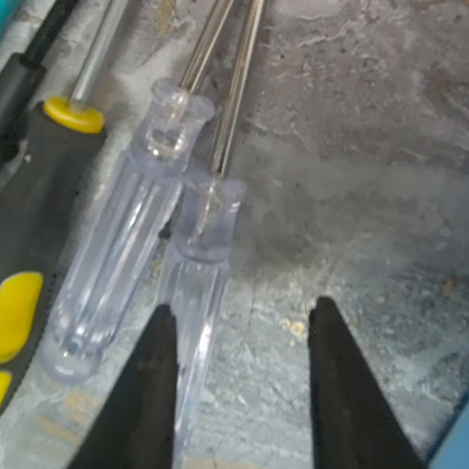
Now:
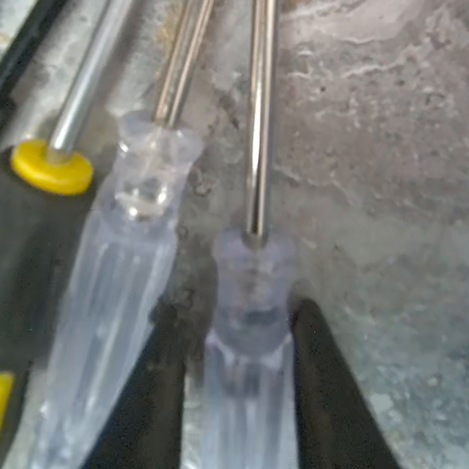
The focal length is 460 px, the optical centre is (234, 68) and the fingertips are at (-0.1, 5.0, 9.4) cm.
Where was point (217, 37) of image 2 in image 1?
[199, 17]
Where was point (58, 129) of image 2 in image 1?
[77, 87]
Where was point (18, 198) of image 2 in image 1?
[49, 134]
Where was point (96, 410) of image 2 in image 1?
[107, 306]
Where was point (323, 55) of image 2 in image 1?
[282, 30]
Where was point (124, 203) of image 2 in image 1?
[150, 146]
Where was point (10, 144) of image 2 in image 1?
[41, 99]
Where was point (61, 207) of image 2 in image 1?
[81, 141]
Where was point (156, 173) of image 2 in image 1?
[178, 125]
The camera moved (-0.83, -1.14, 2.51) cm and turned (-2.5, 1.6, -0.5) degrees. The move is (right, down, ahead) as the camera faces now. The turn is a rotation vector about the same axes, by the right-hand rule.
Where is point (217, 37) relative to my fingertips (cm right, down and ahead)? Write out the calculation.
Match in image 1: (199, 17)
Lens distortion: small
Corrected for the turn = (199, 17) rotated by (2.5, -1.6, 0.5) degrees = (186, -4)
Disparity in y = -4 - 37 = -41 px
Pixels from centre = -4 - 68 = -72 px
Depth = (focal length * move down - pixels from centre * move ahead) / disparity = (460 * (-1.14) - (-72) * 2.51) / (-41) = (-524.4 - (-180.72)) / (-41) = -343.68 / (-41) = 8.4 cm
Right of the camera = (x - centre x) * depth / focal length = (217 - 234) * 8.4 / 460 = -0.3 cm
Down from the camera = (y - centre y) * depth / focal length = (37 - 68) * 8.4 / 460 = -0.6 cm
From the fingertips = (right, down, depth) - fingertips = (-0.3, -0.6, 8.4) - (-0.1, 5.0, 9.4) = (-0.2, -5.6, -1.0) cm
If I closed now, would that point be between the fingertips? no
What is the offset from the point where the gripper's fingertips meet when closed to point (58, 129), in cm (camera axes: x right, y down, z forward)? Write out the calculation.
Match in image 1: (77, 87)
Lens distortion: small
Corrected for the turn = (77, 87) rotated by (2.5, -1.6, 0.5) degrees = (63, 66)
Disparity in y = 66 - 129 = -63 px
Pixels from centre = 66 - 68 = -2 px
Depth = (focal length * move down - pixels from centre * move ahead) / disparity = (460 * (-1.14) - (-2) * 2.51) / (-63) = (-524.4 - (-5.02)) / (-63) = -519.38 / (-63) = 8.2 cm
Right of the camera = (x - centre x) * depth / focal length = (58 - 234) * 8.2 / 460 = -3.1 cm
Down from the camera = (y - centre y) * depth / focal length = (129 - 68) * 8.2 / 460 = 1.1 cm
From the fingertips = (right, down, depth) - fingertips = (-3.1, 1.1, 8.2) - (-0.1, 5.0, 9.4) = (-3.0, -3.9, -1.2) cm
If I closed now, would that point be between the fingertips? no
